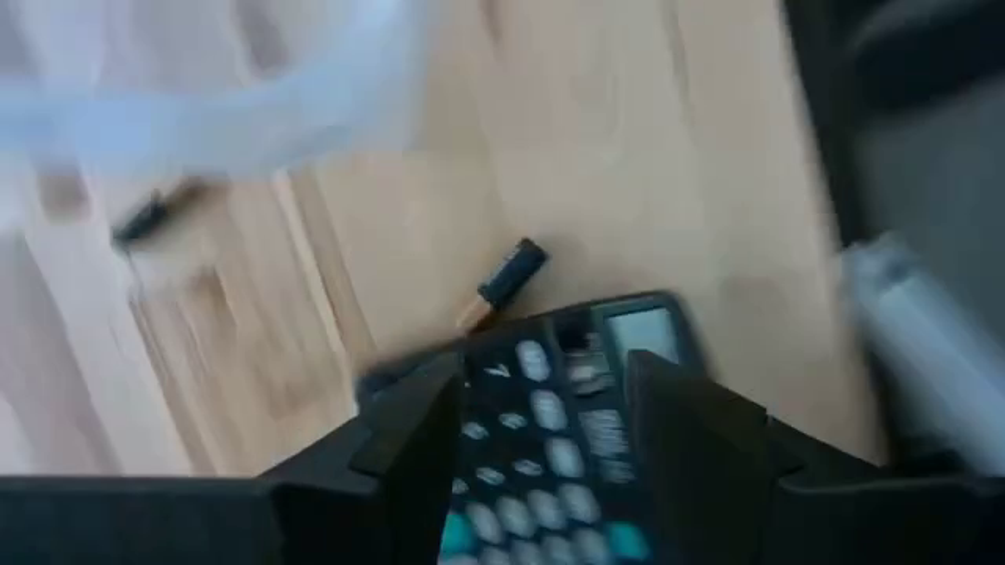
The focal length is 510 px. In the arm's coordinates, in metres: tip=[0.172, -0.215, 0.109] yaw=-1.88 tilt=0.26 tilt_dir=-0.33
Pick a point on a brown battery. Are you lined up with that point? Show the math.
Brown battery: pixel (506, 278)
Spot straight below the gripper: (527, 303)
Gap right in the picture ≈ -0.010 m
Gap up in the picture ≈ 0.012 m
Picture right, in the arm's axes = (cos(yaw), sin(yaw)) = (cos(-1.88), sin(-1.88)) = (-0.304, -0.953)
Picture up, in the arm's axes = (-sin(yaw), cos(yaw)) = (0.953, -0.304)
Move = gap right * picture right + gap up * picture up = -0.010 * (-0.304, -0.953) + 0.012 * (0.953, -0.304) = (0.014, 0.006) m
Goal = tip + move = (0.172, -0.215) + (0.014, 0.006) = (0.186, -0.209) m
Distance to move = sqrt(0.014^2 + 0.006^2) = 0.015 m
Lined up (within 0.02 m)? 0.015 < 0.02, so yes
